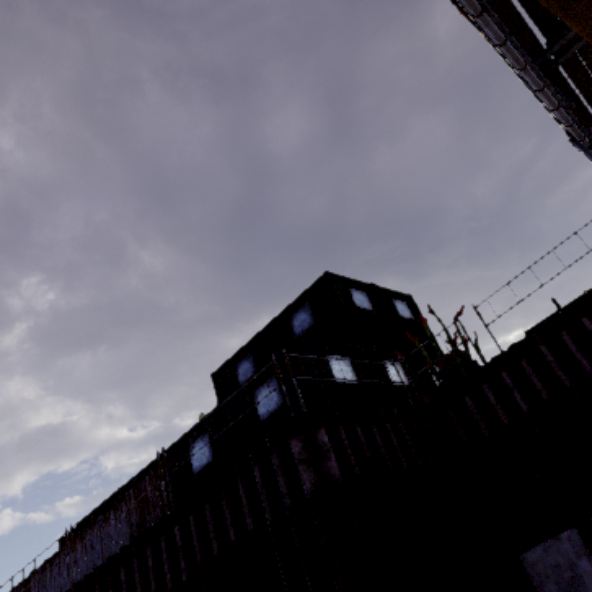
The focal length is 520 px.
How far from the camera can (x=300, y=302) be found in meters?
16.9

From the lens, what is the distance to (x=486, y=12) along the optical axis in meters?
3.06

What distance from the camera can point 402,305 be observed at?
18657 mm

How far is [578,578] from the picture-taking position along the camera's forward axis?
21.4 ft

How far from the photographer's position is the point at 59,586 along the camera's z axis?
18.9m

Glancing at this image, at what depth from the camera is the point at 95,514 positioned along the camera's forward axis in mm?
18297

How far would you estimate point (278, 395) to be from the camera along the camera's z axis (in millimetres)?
13459

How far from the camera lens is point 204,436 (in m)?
15.2

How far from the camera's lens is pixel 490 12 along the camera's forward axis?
10.1 ft
